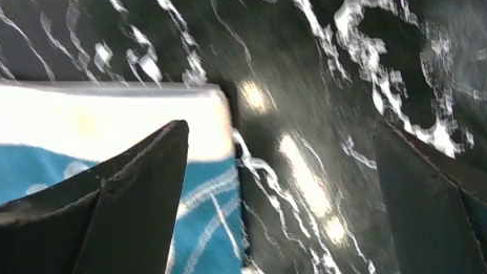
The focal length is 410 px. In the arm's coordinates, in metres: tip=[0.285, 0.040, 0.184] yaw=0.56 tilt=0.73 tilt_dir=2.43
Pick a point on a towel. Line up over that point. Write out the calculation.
Towel: pixel (15, 140)
Going straight down, the gripper lands at: (342, 62)
Offset right in the image: about -0.301 m
Offset up in the image: about -0.077 m
Image right, in the arm's axes = (cos(yaw), sin(yaw)) = (cos(0.56), sin(0.56)) = (0.847, 0.531)
Image up, in the arm's axes = (-sin(yaw), cos(yaw)) = (-0.531, 0.847)
Move = offset right * image right + offset up * image up = -0.301 * (0.847, 0.531) + (-0.077) * (-0.531, 0.847) = (-0.214, -0.225) m
New position = tip + move = (0.285, 0.040) + (-0.214, -0.225) = (0.071, -0.185) m
Length of the move = sqrt((-0.214)^2 + (-0.225)^2) = 0.311 m
Already lined up (within 0.02 m)? 0.311 >= 0.02, so no
